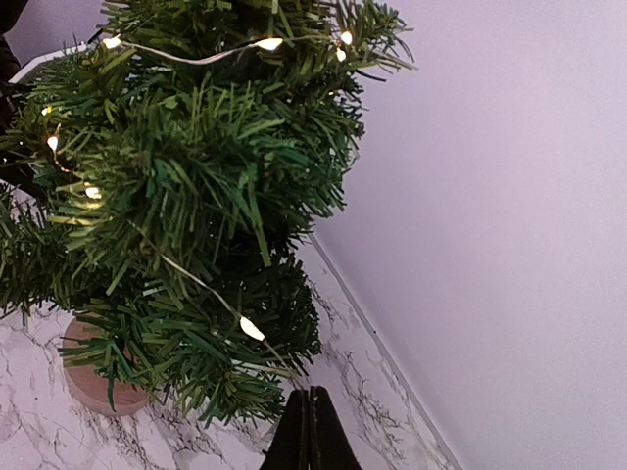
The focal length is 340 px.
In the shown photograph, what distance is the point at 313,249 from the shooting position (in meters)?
0.658

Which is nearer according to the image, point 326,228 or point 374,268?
point 374,268

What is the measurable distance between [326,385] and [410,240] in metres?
0.281

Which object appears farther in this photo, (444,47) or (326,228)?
(326,228)

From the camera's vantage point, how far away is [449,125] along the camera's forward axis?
51.2 centimetres

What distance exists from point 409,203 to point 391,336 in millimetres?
245

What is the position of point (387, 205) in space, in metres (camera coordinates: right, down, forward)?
(0.149, -0.049, 0.600)

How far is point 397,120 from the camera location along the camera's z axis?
580 mm

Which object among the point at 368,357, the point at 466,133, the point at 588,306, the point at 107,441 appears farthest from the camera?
the point at 368,357

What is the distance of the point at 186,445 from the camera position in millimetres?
291

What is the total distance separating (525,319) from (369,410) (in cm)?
27.4

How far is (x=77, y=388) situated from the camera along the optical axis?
0.795 ft

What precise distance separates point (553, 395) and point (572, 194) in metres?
0.304

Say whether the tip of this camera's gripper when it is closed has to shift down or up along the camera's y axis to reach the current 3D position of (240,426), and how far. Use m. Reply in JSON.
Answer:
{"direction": "down", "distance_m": 0.171}

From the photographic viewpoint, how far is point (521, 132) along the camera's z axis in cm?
42.6

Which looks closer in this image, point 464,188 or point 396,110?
point 464,188

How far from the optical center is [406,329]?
0.571 m

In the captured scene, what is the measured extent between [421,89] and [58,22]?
2.351ft

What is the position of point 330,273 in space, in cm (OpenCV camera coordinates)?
(4.8, 7.9, 63.7)

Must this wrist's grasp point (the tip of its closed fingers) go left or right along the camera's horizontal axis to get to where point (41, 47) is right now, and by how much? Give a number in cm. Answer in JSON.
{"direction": "left", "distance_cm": 53.1}

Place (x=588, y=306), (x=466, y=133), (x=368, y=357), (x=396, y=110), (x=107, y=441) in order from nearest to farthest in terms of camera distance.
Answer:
(x=107, y=441), (x=588, y=306), (x=466, y=133), (x=368, y=357), (x=396, y=110)

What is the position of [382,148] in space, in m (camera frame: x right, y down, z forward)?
(0.144, -0.156, 0.605)

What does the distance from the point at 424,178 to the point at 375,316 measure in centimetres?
27.0

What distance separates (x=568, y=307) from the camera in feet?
1.237

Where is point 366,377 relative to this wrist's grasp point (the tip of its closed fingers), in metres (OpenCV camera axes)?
(0.098, 0.181, 0.408)

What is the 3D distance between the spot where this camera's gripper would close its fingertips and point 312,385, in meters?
0.379

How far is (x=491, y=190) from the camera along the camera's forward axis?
46.6 centimetres
